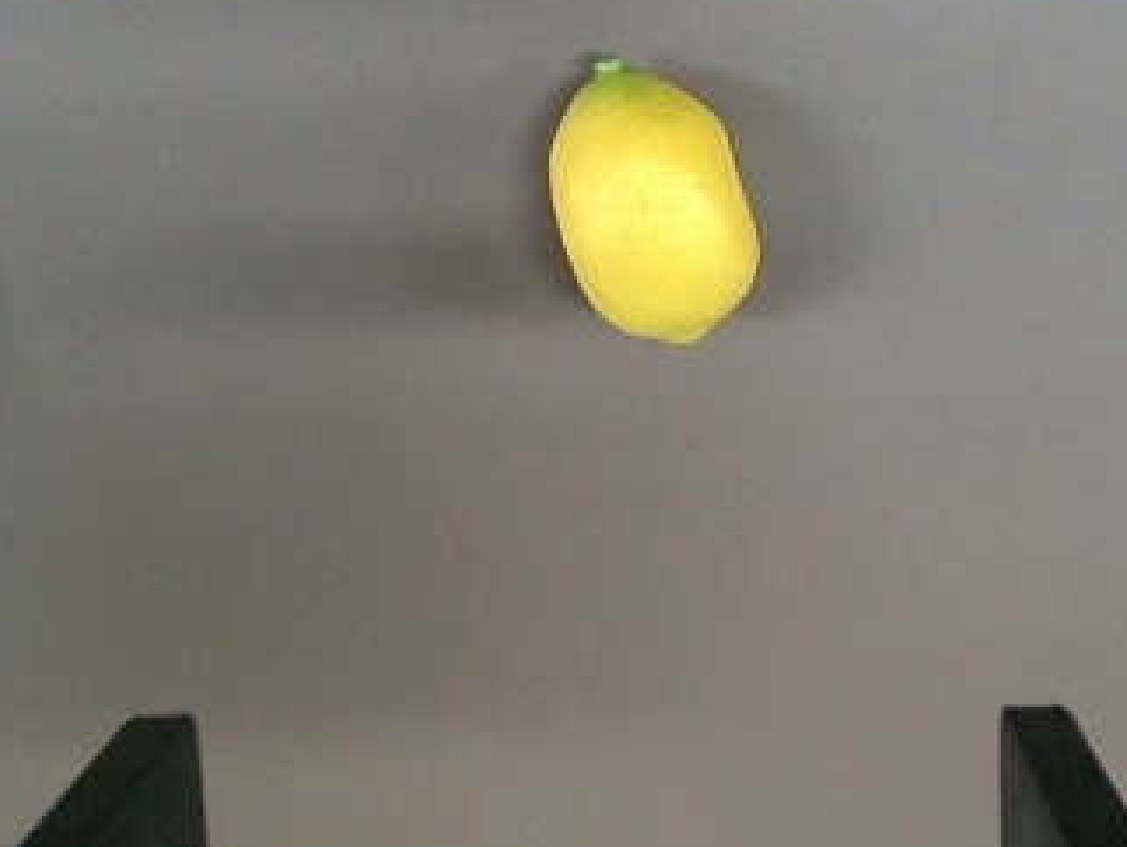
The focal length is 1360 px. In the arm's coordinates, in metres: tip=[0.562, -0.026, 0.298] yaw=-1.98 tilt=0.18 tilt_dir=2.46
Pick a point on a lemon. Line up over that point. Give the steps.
Lemon: at (652, 201)
Going straight down, the gripper lands at: (689, 192)
Error right in the image ≈ -0.010 m
Error up in the image ≈ -0.002 m
Image right, in the arm's axes = (cos(yaw), sin(yaw)) = (cos(-1.98), sin(-1.98)) = (-0.398, -0.917)
Image up, in the arm's axes = (-sin(yaw), cos(yaw)) = (0.917, -0.398)
Move = error right * image right + error up * image up = -0.010 * (-0.398, -0.917) + (-0.002) * (0.917, -0.398) = (0.002, 0.010) m
New position = tip + move = (0.562, -0.026) + (0.002, 0.010) = (0.564, -0.016) m
Length of the move = sqrt(0.002^2 + 0.010^2) = 0.010 m
Lined up before moving (within 0.02 m)? 0.010 < 0.02, so yes
